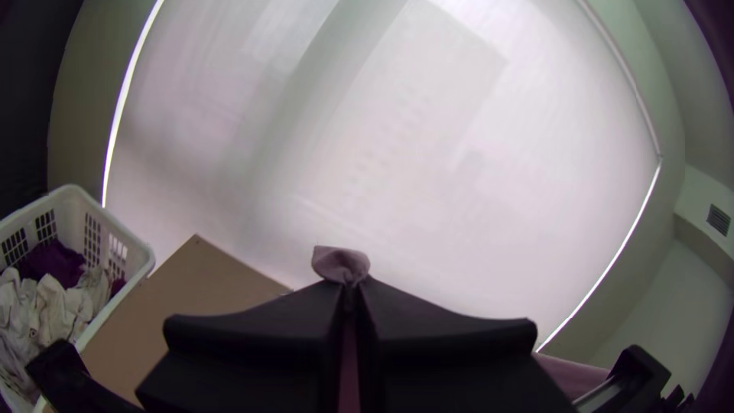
Along the camera's viewing axis, point <514, 160> is 573 mm out.
The camera sees point <348, 263> at a depth of 104 mm.
Seen from the camera, point <289, 72> lies at a depth of 509 mm.
A string stretched from point <289, 72> to point <348, 263> would measure 535 mm.
The distance between the lens and point <343, 39> is 482 mm.
